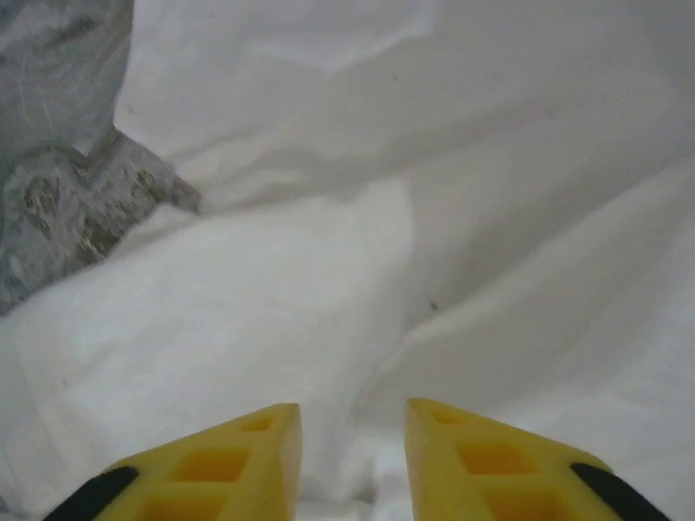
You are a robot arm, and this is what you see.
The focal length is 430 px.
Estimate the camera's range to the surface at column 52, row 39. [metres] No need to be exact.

0.30 metres

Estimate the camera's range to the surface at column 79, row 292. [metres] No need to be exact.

0.31 metres

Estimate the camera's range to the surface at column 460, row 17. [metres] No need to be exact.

0.17 metres

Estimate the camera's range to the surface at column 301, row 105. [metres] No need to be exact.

0.21 metres

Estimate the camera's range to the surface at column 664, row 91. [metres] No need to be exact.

0.15 metres

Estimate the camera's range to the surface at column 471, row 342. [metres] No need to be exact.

0.18 metres

